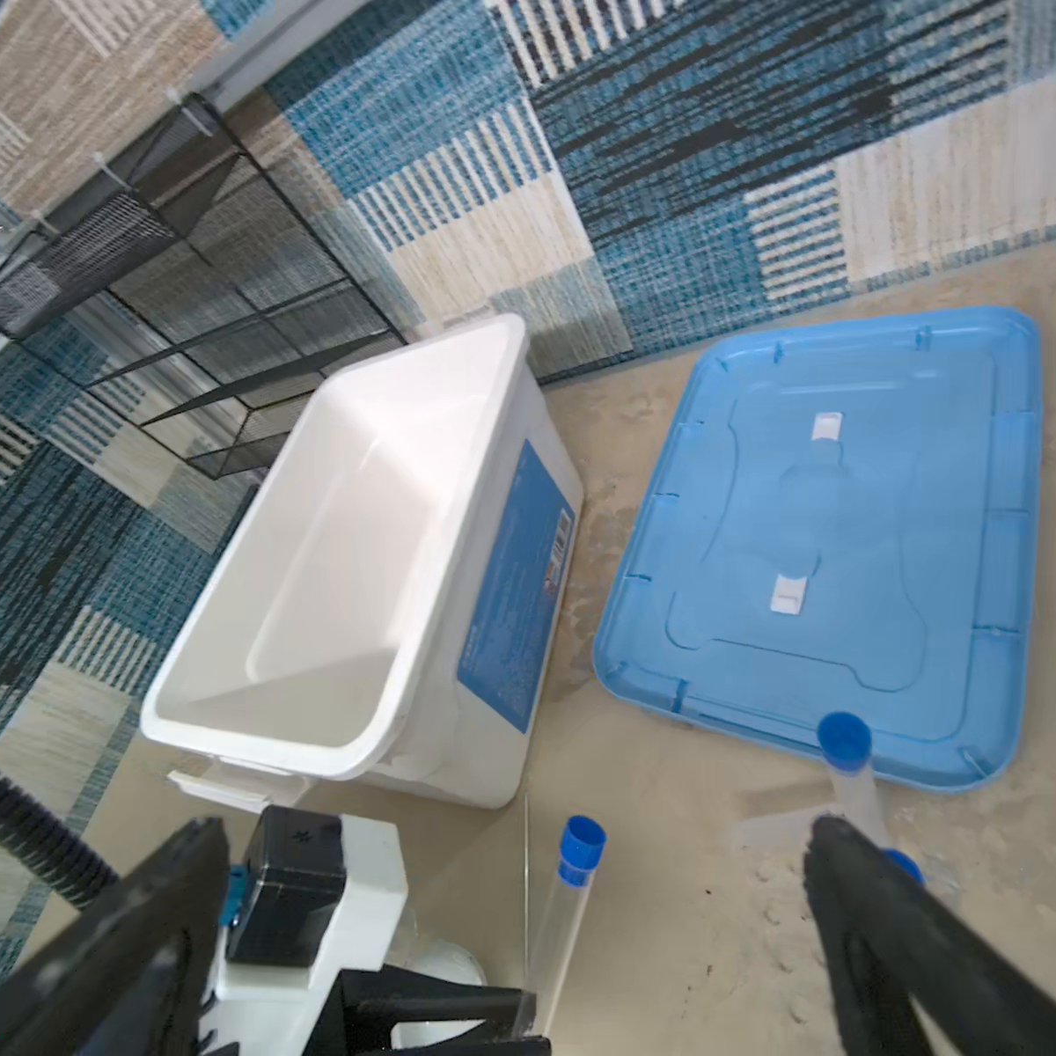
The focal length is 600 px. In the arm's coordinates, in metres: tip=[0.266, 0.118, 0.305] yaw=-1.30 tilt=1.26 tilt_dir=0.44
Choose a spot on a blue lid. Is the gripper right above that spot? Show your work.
Blue lid: pixel (823, 581)
Where the gripper would land: (811, 1023)
Offset right in the picture ≈ 0.080 m
Offset up in the picture ≈ 0.212 m
Picture right, in the arm's axes = (cos(yaw), sin(yaw)) = (cos(-1.30), sin(-1.30)) = (0.267, -0.964)
Picture up, in the arm's axes = (-sin(yaw), cos(yaw)) = (0.964, 0.267)
Move = offset right · picture right + offset up · picture up = 0.080 · (0.267, -0.964) + 0.212 · (0.964, 0.267) = (0.226, -0.021) m
Goal = tip + move = (0.266, 0.118) + (0.226, -0.021) = (0.492, 0.097) m
Length of the move = √(0.226² + (-0.021)²) = 0.227 m
Lined up (within 0.02 m)? 0.227 ≥ 0.02, so no
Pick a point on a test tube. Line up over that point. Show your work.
Test tube: pixel (847, 738)
Where the gripper would land: (811, 1023)
Offset right in the picture ≈ 0.056 m
Offset up in the picture ≈ 0.058 m
Picture right, in the arm's axes = (cos(yaw), sin(yaw)) = (cos(-1.30), sin(-1.30)) = (0.267, -0.964)
Picture up, in the arm's axes = (-sin(yaw), cos(yaw)) = (0.964, 0.267)
Move = offset right · picture right + offset up · picture up = 0.056 · (0.267, -0.964) + 0.058 · (0.964, 0.267) = (0.071, -0.038) m
Goal = tip + move = (0.266, 0.118) + (0.071, -0.038) = (0.337, 0.080) m
Length of the move = √(0.071² + (-0.038)²) = 0.081 m
Lined up already (within 0.02 m)? 0.081 ≥ 0.02, so no
